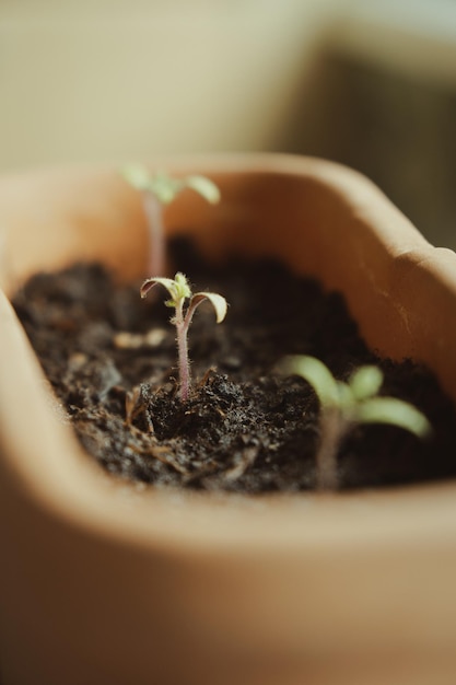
| true length of the green leaf at (394, 415) | 0.017 meters |
| the sprout at (350, 409) width across | 0.039 meters |
| est. length of the thin stem at (183, 352) | 0.029 meters |
| object width the thin stem at (183, 352) | 0.003 meters |
| nearest to cam (the sprout at (350, 409)|the thin stem at (183, 352)) | the sprout |
| the green leaf at (394, 415) grasp width | 0.006 meters |
